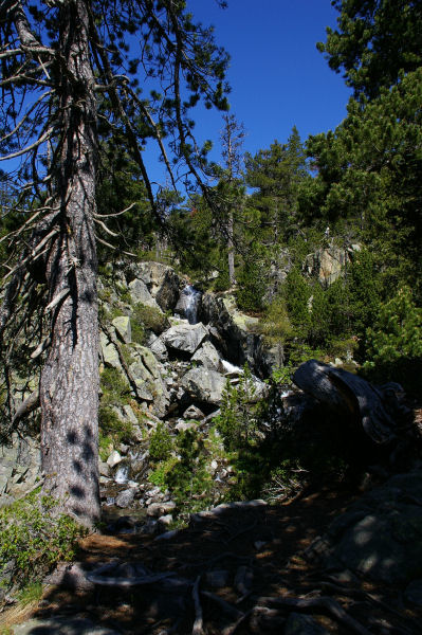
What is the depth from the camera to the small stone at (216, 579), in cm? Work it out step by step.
Opposite edges: (204, 579), (228, 579)
True size across the view ~ 17.5 cm
Apparent size = 228 - 204 = 24 px
Focal length ~ 350 px
Distance from the camera = focal length * true size / apparent size = 350 * 17.5 / 24 = 255.2 cm
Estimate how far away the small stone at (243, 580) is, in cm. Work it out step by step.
Opposite edges: (246, 566), (241, 594)
True size across the view ~ 20.7 cm
Apparent size = sqrt((246 - 241)**2 + (594 - 566)**2) = 28 px
Distance from the camera = focal length * true size / apparent size = 350 * 20.7 / 28 = 258.8 cm
